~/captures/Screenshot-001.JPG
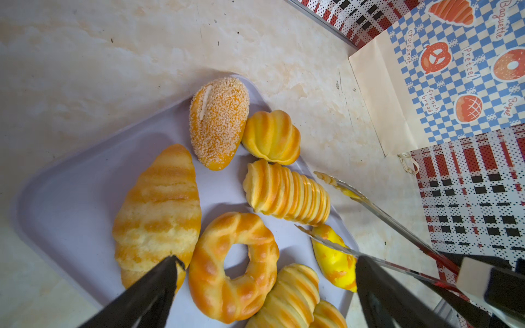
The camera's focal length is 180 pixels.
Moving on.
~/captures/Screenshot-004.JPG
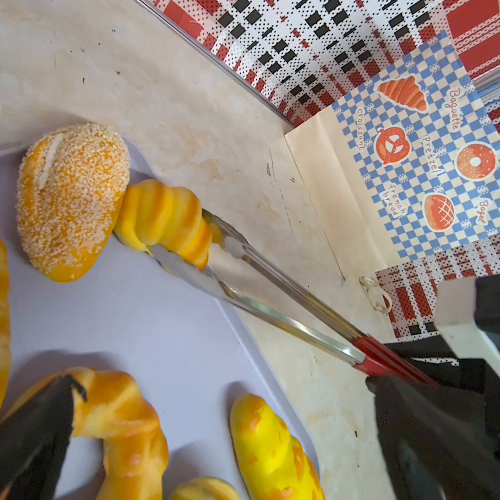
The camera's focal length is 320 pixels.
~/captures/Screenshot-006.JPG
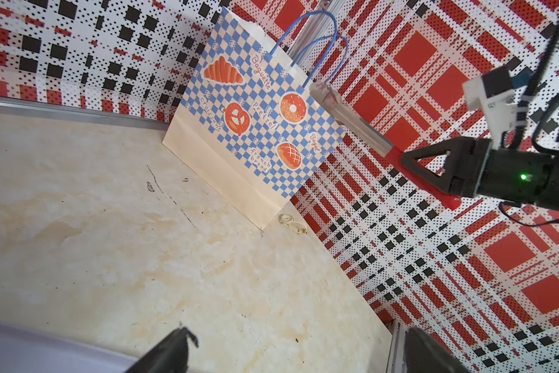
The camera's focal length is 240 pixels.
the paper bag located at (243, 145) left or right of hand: left
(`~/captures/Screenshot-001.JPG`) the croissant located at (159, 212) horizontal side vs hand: left
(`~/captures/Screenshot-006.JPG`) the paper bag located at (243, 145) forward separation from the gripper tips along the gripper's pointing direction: 39.5 centimeters
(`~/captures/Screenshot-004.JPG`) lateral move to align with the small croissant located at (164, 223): left: 4.2 centimeters
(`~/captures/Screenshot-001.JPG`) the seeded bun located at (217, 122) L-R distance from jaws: left: 4.9 centimeters
